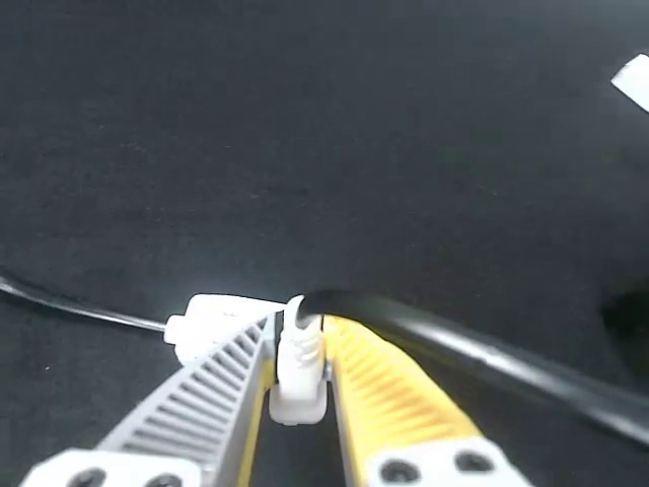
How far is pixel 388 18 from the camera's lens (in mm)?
337

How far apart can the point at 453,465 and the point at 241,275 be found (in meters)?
0.155

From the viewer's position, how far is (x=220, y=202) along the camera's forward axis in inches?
9.14

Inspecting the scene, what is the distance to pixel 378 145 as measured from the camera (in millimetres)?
273

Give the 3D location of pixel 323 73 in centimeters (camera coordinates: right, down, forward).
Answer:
(0.7, -10.4, 29.3)

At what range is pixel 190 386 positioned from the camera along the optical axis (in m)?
0.093

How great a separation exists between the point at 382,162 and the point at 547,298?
115 millimetres

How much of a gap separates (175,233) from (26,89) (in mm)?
116

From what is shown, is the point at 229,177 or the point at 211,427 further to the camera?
the point at 229,177

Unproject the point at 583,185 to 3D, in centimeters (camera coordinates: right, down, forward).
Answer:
(17.1, -3.3, 29.4)

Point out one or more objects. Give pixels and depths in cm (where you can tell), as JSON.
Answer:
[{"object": "table", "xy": [305, 122], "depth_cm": 27.0}, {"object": "white plug", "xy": [296, 378], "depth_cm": 11.7}, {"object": "thick black cable", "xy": [487, 355]}]

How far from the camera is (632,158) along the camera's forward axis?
1.040 ft

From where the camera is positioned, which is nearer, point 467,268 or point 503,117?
point 467,268

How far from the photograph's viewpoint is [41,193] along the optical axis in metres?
0.215

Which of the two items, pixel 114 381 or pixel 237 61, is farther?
pixel 237 61

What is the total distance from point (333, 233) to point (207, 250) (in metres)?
0.064

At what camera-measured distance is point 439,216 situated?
256 millimetres

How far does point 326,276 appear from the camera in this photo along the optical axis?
0.224 m
